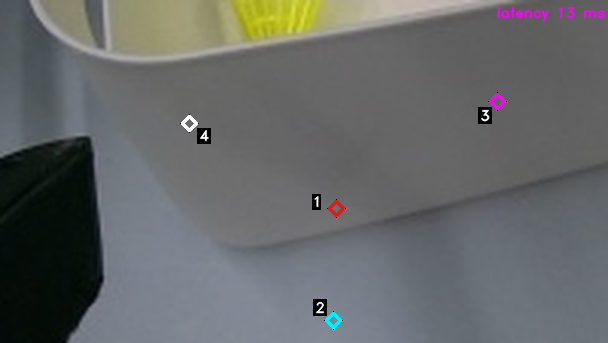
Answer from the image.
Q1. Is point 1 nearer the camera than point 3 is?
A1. No

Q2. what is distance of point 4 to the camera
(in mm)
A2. 181

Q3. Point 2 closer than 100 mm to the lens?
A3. No

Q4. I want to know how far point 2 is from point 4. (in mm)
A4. 124

